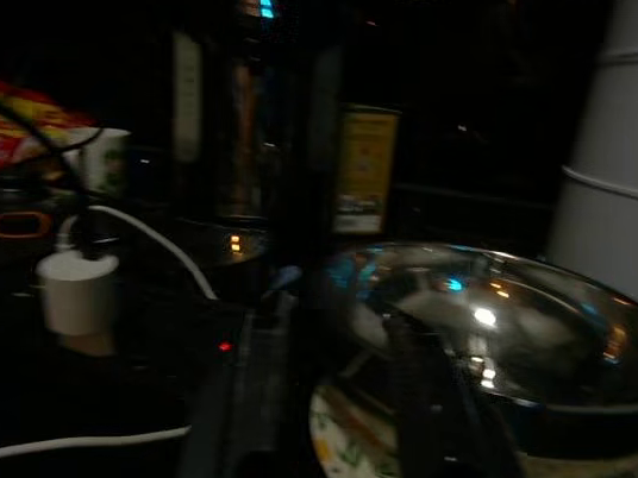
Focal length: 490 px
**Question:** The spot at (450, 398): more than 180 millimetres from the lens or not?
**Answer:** no

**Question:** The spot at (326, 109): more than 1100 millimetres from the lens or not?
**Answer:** no

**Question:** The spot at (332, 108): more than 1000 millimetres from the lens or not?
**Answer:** no

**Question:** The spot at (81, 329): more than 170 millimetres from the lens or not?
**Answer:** yes

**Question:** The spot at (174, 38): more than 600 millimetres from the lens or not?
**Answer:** no

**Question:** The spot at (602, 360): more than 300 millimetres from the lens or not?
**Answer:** no

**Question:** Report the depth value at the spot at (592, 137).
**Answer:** approximately 416 millimetres

